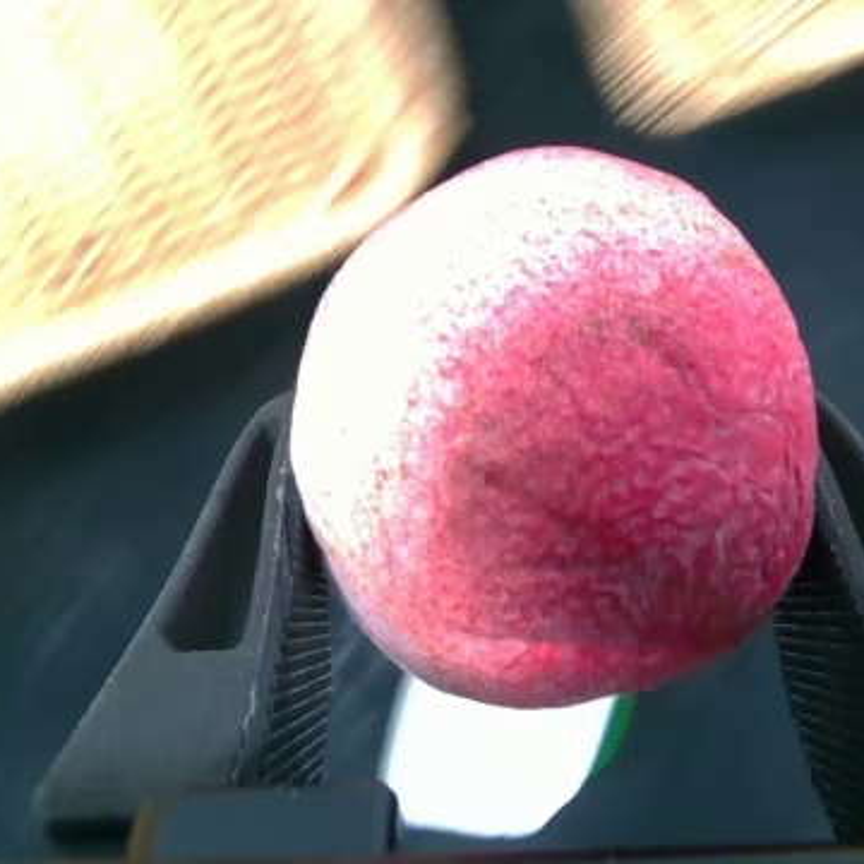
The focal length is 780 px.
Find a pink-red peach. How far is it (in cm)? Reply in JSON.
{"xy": [558, 394], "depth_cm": 8.1}
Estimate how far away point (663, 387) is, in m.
0.083
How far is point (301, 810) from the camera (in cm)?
6.8
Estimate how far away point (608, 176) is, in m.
0.093
